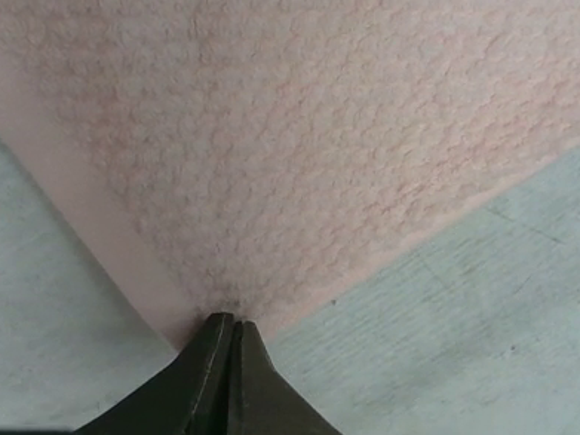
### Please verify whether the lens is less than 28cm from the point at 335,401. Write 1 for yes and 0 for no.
1

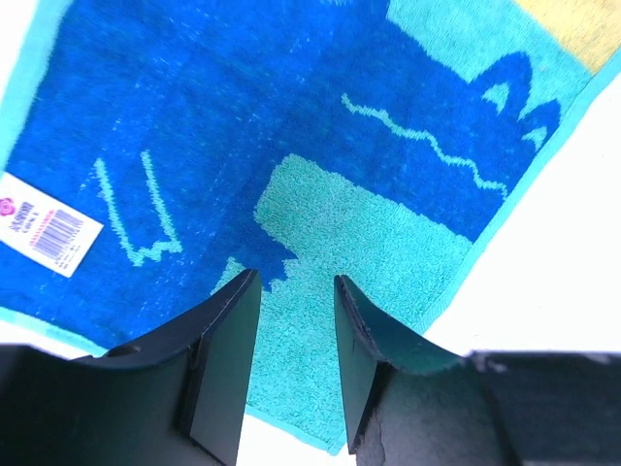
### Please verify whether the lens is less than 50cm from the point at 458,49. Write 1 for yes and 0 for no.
1

